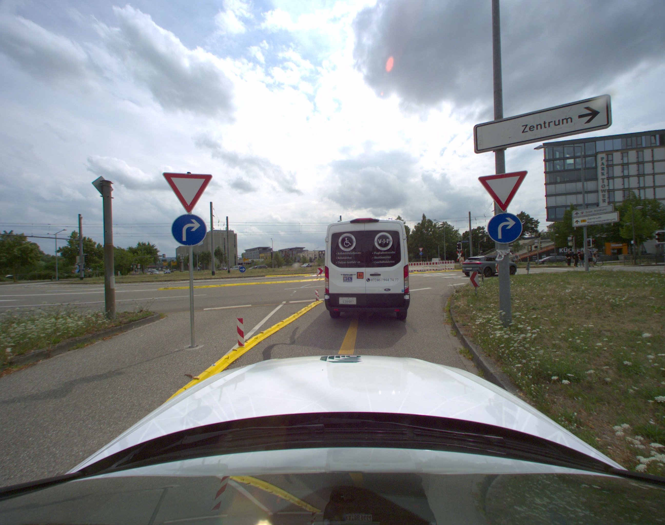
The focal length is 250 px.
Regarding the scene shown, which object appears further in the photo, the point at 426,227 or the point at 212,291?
the point at 426,227

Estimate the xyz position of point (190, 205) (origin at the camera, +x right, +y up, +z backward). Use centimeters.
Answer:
(-274, 103, -465)

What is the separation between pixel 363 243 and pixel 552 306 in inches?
211

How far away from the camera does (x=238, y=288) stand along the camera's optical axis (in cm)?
1465

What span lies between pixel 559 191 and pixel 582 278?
64056 mm

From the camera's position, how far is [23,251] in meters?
44.7

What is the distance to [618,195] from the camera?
191 feet

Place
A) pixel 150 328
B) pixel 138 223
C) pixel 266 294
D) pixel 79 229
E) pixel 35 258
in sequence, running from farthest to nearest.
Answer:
pixel 35 258 → pixel 79 229 → pixel 266 294 → pixel 150 328 → pixel 138 223

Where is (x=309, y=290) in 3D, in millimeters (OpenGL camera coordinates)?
(-1430, -1491, -12819)

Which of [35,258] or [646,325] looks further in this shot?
[35,258]

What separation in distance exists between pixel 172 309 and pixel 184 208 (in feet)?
19.0

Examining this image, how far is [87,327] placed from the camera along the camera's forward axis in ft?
17.6

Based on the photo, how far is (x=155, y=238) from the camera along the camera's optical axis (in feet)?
14.5

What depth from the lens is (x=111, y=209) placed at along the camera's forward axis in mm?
6836

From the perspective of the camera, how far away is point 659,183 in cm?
5679

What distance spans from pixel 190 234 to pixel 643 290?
14.1 meters

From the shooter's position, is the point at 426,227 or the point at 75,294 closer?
the point at 75,294

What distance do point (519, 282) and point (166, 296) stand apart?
17.6 meters

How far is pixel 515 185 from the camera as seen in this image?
4.80 m

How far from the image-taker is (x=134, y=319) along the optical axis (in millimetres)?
6332

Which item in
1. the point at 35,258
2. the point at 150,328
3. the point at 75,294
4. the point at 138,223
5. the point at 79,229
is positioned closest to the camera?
the point at 138,223

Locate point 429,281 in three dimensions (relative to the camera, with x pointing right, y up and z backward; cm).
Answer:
(576, -127, -1561)

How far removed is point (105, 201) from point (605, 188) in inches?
3469
